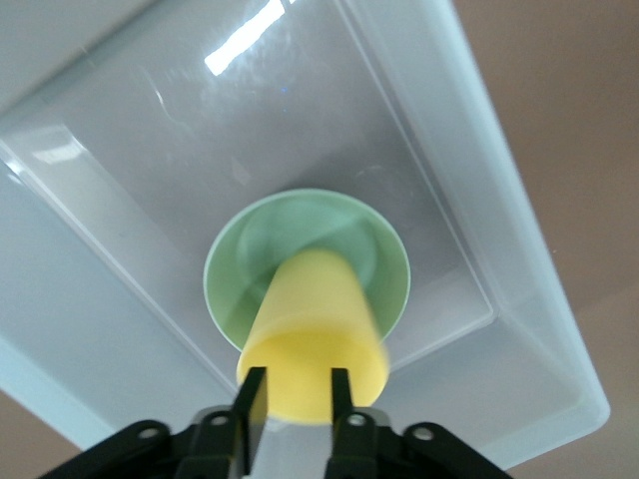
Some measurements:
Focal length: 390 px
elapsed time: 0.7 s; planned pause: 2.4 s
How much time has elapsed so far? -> The elapsed time is 0.7 s.
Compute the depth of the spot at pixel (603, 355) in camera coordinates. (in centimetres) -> 32 centimetres
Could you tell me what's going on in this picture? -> A black gripper is at a yellow cup that is partly over a green cup, with a translucent plastic bin around them on a brownish surface.
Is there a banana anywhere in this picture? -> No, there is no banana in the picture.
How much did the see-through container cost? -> I can't tell what the container cost from a photo.
